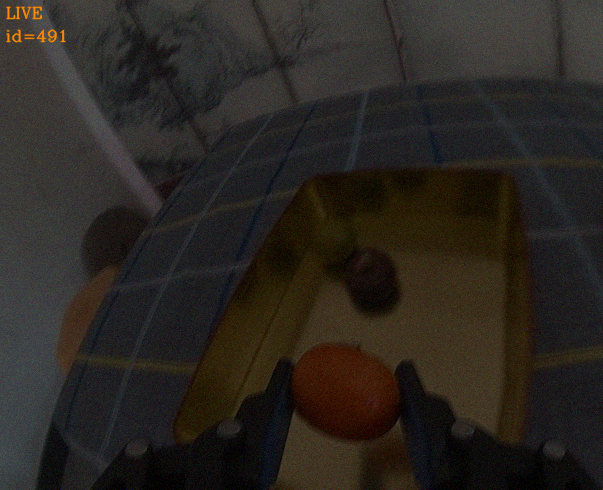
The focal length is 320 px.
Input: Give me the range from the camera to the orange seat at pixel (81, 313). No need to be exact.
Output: 0.75 metres
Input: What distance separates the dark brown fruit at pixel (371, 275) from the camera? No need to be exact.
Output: 0.21 metres
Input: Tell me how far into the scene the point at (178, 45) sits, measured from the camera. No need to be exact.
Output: 1.06 metres
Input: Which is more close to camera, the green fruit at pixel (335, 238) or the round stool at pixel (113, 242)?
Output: the green fruit
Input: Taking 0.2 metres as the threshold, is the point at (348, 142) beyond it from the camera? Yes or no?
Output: yes
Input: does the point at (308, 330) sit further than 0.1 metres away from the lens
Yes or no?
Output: yes
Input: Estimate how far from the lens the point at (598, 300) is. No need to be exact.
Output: 0.14 metres
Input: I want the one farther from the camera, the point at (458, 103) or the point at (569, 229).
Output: the point at (458, 103)
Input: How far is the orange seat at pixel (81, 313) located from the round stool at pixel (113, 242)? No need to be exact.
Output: 0.78 metres
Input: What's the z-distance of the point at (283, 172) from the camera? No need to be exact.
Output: 0.42 metres
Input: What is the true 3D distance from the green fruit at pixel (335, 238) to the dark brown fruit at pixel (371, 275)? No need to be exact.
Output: 0.05 metres
